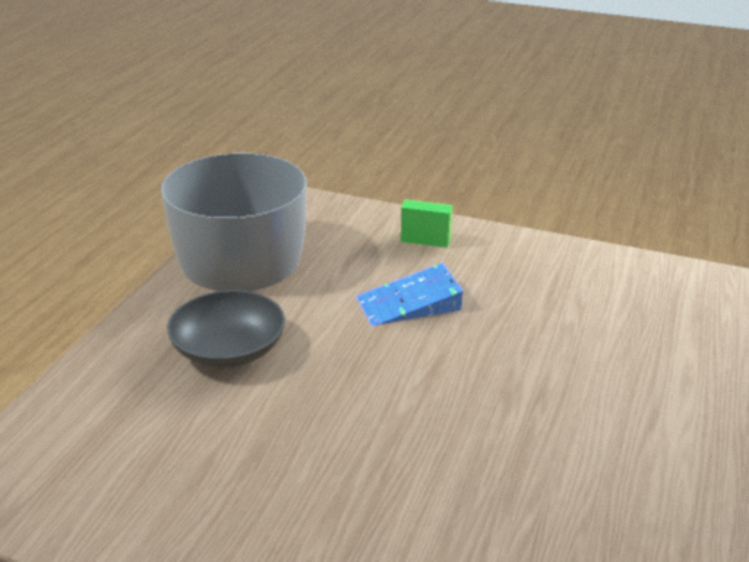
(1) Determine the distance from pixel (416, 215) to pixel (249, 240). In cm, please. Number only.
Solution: 23.3
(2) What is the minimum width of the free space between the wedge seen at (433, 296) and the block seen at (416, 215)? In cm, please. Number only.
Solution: 8.0
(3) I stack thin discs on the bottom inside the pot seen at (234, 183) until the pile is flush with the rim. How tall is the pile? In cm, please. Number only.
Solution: 9.9
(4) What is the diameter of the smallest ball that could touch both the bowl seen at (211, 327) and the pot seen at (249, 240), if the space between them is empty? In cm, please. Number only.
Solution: 3.9
